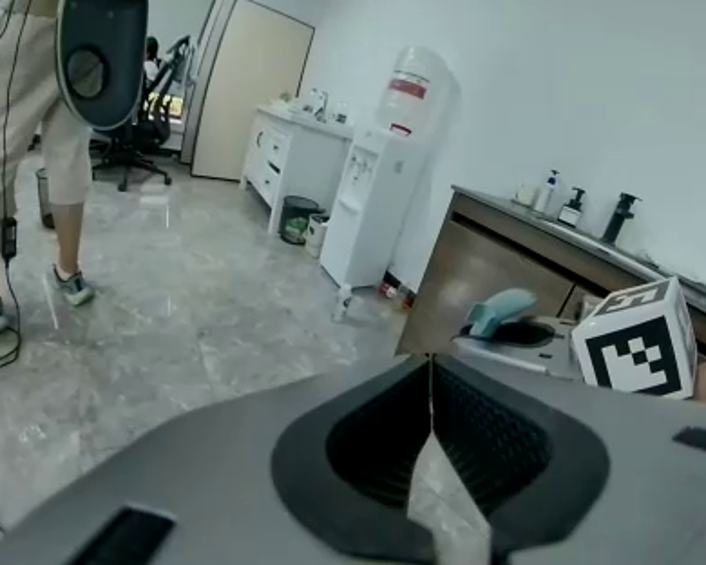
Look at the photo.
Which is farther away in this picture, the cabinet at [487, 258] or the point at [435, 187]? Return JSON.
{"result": "point at [435, 187]"}
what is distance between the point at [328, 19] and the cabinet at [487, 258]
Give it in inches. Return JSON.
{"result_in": 124.6}
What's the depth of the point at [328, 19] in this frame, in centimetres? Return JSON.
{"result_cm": 214.7}
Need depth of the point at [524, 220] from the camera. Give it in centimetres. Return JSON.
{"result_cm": 54.5}
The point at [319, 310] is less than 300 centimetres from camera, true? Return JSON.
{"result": true}
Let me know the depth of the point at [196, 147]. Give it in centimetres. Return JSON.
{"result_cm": 251.0}
